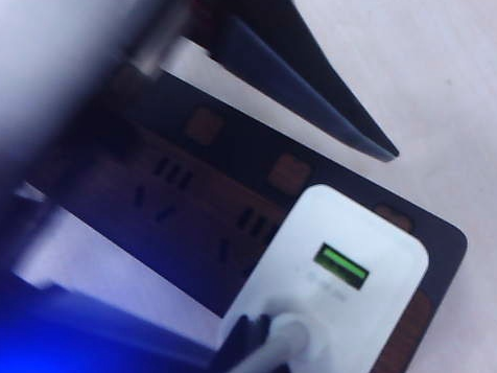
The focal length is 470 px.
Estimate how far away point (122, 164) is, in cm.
18.6
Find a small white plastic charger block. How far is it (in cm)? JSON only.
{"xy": [338, 269], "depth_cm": 10.8}
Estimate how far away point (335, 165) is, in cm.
16.8
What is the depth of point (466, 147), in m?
0.19
